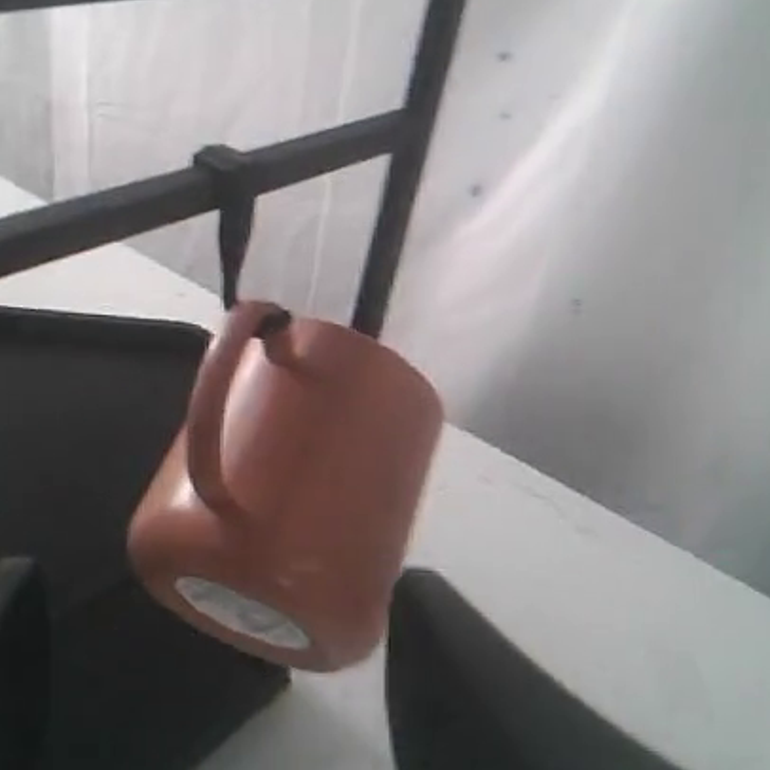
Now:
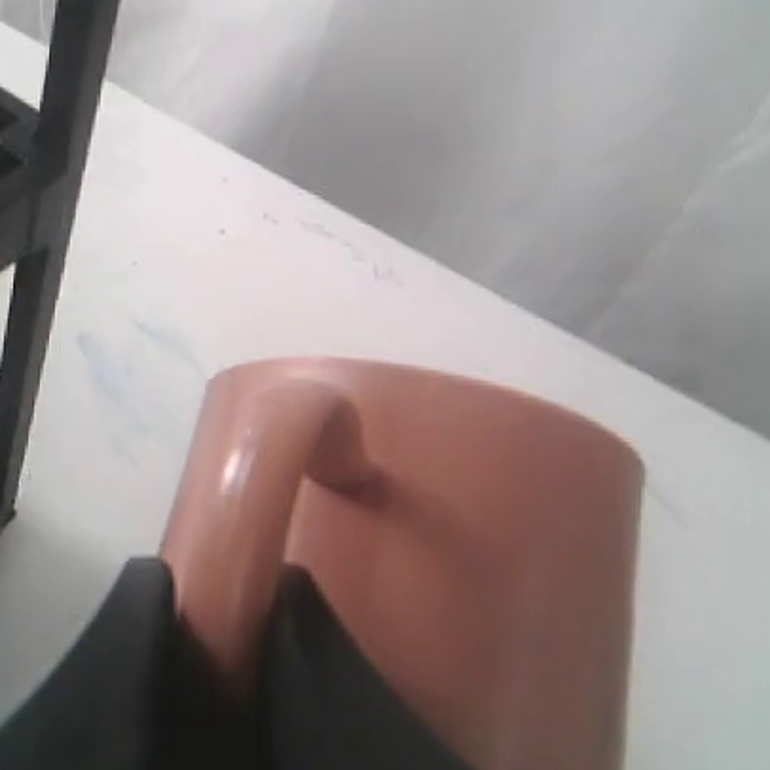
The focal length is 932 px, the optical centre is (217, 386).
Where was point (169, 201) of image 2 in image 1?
hidden
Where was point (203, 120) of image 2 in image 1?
hidden
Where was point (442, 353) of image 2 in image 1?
[634, 597]
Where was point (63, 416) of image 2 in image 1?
hidden
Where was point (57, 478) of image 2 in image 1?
hidden
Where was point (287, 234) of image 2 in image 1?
[498, 494]
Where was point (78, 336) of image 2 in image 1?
hidden
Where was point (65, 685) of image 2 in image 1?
on the gripper
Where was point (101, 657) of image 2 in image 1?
on the gripper
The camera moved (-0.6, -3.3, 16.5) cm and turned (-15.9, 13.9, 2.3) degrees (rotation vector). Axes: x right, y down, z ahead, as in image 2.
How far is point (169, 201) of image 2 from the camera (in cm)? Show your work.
In image 1: hidden, so can't triangulate
Estimated depth ≈ 52.6 cm
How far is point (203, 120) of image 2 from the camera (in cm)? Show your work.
In image 1: hidden, so can't triangulate
Estimated depth ≈ 67.4 cm
